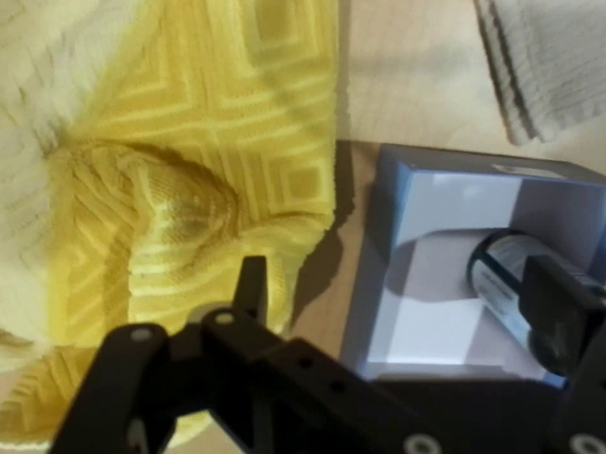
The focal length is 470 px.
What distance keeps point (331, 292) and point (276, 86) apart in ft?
0.45

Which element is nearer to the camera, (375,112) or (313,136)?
(313,136)

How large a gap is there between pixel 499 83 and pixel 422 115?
4.4 cm

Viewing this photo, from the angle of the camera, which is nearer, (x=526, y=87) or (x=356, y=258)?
(x=526, y=87)

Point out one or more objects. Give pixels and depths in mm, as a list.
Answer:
- counter [409, 92]: 256 mm
- bottle [495, 285]: 263 mm
- box [454, 162]: 246 mm
- towel [196, 124]: 232 mm
- folded cloth [595, 60]: 255 mm

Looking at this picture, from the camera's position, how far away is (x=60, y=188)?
0.24m

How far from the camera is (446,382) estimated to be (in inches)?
3.77

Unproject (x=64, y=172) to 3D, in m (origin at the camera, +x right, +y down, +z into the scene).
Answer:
(-0.119, -0.027, 0.236)

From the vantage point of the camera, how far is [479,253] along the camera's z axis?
28.7 centimetres

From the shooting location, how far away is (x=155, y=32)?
22.2 centimetres

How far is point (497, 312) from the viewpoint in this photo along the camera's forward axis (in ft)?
0.87

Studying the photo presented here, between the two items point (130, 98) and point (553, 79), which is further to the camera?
point (553, 79)

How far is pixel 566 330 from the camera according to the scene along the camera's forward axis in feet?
0.43

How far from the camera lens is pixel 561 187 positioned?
10.92 inches

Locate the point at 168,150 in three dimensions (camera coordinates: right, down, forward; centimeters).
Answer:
(-6.7, -3.8, 23.6)

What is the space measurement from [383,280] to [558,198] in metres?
0.12

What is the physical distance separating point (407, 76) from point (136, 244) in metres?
0.17

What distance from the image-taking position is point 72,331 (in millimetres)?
256
